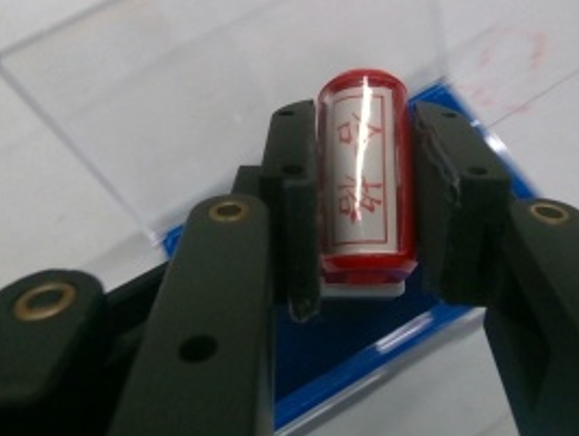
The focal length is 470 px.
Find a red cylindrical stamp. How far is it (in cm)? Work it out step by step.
Pixel: (364, 125)
Endpoints: (362, 70), (370, 281)
Apparent size = √((370 − 362)² + (281 − 70)²) = 211 px
Physical size ≈ 4.9 cm
Distance from the camera = focal length × physical size ÷ apparent size = 470 × 4.9 ÷ 211 = 10.9 cm
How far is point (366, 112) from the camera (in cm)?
10.8
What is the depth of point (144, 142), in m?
0.219
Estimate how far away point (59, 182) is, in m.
0.216
